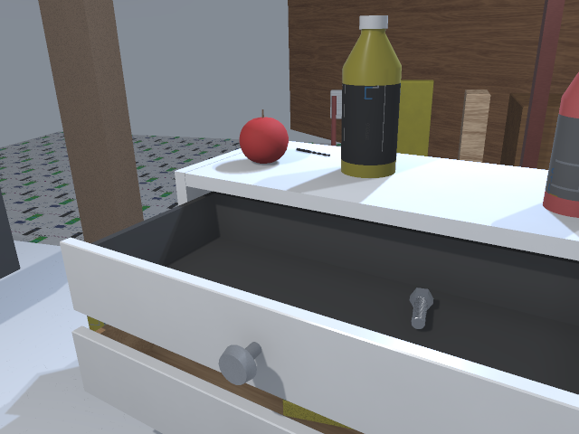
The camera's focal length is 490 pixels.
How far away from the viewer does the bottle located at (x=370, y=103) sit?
51.8cm.
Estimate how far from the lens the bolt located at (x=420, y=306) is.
43.6cm.
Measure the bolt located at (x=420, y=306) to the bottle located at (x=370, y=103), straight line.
22.0cm.
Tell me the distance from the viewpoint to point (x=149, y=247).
53.2cm.
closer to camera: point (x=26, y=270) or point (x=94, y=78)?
Point (x=26, y=270).
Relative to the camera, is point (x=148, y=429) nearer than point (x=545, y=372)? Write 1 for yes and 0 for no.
0
